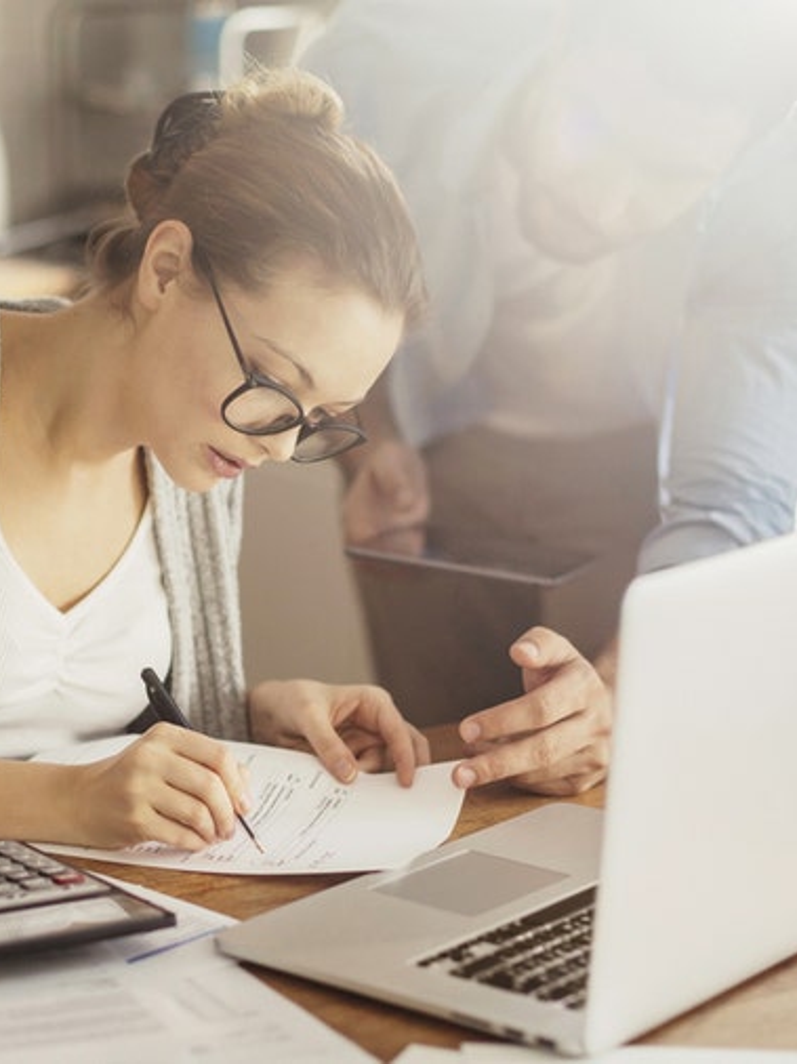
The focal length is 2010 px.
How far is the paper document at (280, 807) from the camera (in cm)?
140.8
